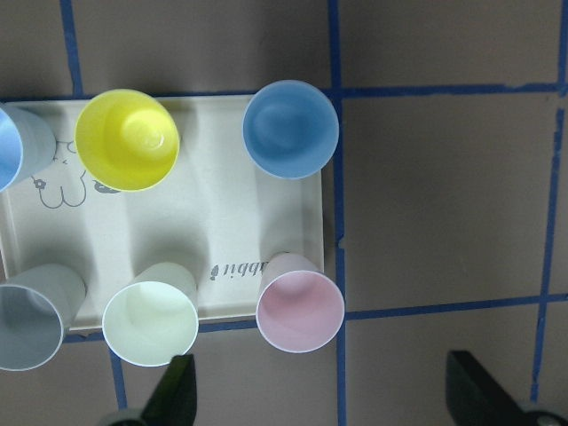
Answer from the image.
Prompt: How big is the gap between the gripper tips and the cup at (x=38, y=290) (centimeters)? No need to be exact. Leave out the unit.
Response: 23

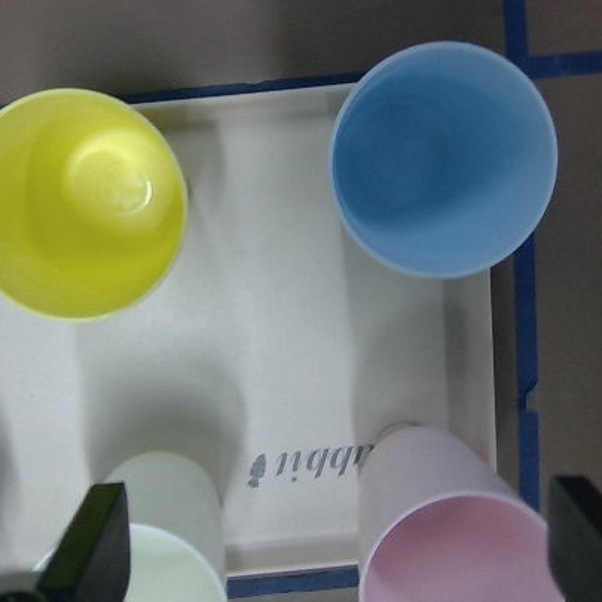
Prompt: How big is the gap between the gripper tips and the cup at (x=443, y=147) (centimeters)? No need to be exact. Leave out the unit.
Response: 19

